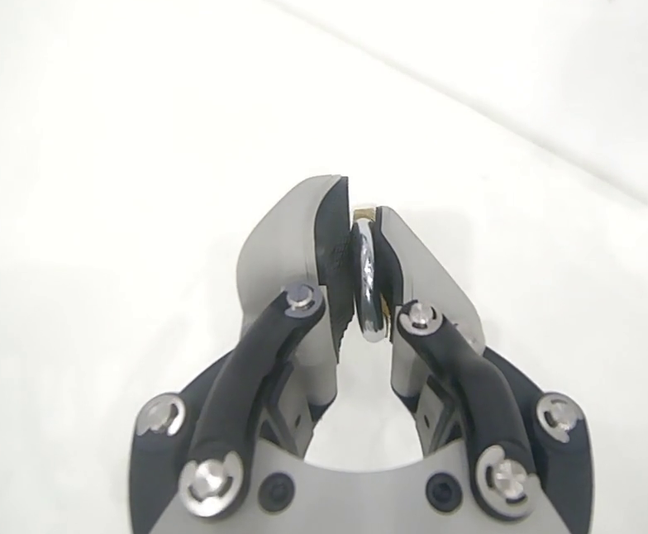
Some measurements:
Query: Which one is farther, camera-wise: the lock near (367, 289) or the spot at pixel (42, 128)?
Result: The spot at pixel (42, 128), I'd say.
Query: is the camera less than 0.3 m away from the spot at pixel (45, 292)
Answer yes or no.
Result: yes
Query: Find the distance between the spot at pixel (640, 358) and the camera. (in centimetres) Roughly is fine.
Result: About 16 cm.
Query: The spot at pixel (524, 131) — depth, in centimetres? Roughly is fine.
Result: Close to 16 cm.
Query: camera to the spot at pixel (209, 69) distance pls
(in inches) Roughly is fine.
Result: Somewhere near 7 in.
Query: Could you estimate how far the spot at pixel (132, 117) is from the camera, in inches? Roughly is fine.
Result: It's 7 in away.
